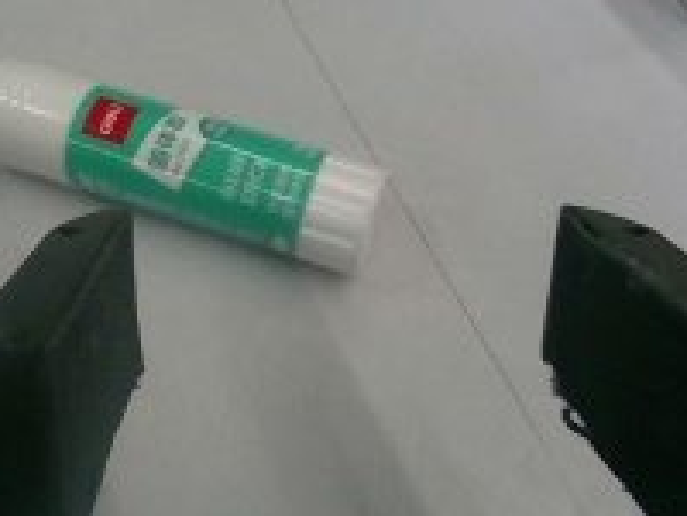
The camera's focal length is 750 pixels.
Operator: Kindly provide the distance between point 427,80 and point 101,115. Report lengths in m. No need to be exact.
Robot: Approx. 0.09 metres
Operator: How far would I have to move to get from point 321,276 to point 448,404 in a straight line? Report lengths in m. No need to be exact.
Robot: Approx. 0.04 metres
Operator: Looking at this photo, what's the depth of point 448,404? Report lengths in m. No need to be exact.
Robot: Approx. 0.16 metres
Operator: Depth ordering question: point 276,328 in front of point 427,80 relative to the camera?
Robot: Yes
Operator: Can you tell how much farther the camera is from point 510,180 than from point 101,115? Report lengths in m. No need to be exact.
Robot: Approx. 0.03 metres
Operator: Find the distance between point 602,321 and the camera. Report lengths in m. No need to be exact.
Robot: Approx. 0.09 metres
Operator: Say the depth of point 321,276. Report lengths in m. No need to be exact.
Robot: Approx. 0.18 metres
